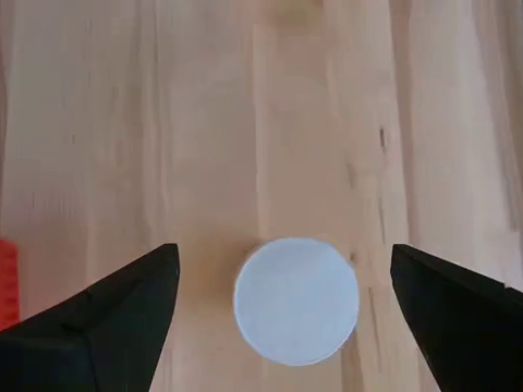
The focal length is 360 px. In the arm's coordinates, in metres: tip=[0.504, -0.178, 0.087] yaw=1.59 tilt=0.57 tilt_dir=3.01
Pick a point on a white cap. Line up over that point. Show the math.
White cap: at (298, 290)
Where the gripper would land: (283, 258)
Gap right in the image: about 0.005 m
Gap up in the image: about -0.011 m
Image right, in the arm's axes = (cos(yaw), sin(yaw)) = (cos(1.59), sin(1.59)) = (-0.019, 1.000)
Image up, in the arm's axes = (-sin(yaw), cos(yaw)) = (-1.000, -0.019)
Move = gap right * image right + gap up * image up = 0.005 * (-0.019, 1.000) + (-0.011) * (-1.000, -0.019) = (0.011, 0.005) m
Target = tip + move = (0.504, -0.178) + (0.011, 0.005) = (0.515, -0.173) m
Length of the move = sqrt(0.011^2 + 0.005^2) = 0.012 m
Lined up before moving (within 0.02 m)? 0.012 < 0.02, so yes
